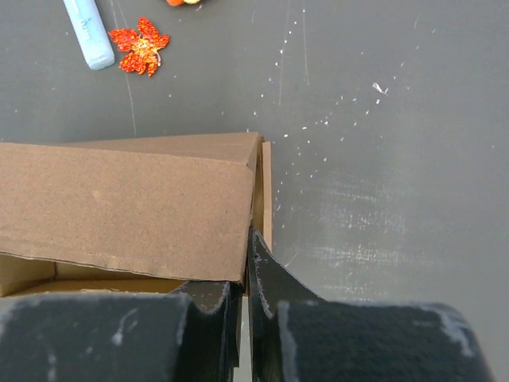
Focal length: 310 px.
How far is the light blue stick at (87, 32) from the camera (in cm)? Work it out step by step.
Physical size ~ 2.3 cm
Edge pixels: (77, 36), (103, 27)
Size in pixels = sqrt((103 - 77)**2 + (36 - 27)**2) = 28 px
Distance from the camera = focal length * physical size / size in pixels = 310 * 2.3 / 28 = 25.5 cm
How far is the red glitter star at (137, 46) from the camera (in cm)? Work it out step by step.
Physical size ~ 4.4 cm
Edge pixels: (114, 29), (160, 63)
Size in pixels = sqrt((160 - 114)**2 + (63 - 29)**2) = 57 px
Distance from the camera = focal length * physical size / size in pixels = 310 * 4.4 / 57 = 23.9 cm
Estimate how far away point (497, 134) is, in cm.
23.6
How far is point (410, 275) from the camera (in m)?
0.240
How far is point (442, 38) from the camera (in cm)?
24.0
